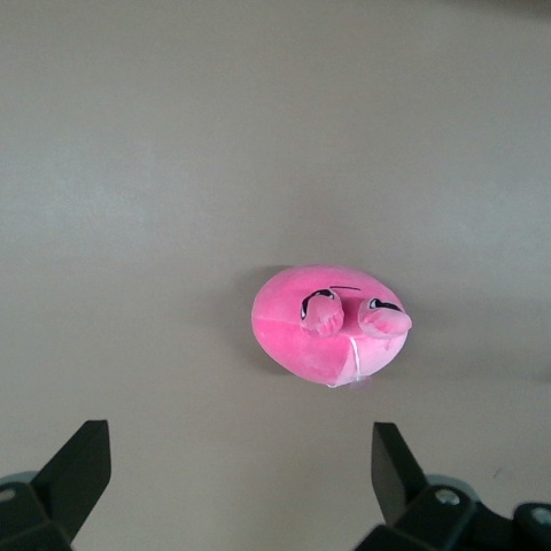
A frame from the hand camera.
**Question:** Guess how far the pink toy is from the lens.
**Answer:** 436 mm

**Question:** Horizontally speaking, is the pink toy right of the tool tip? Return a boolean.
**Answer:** true

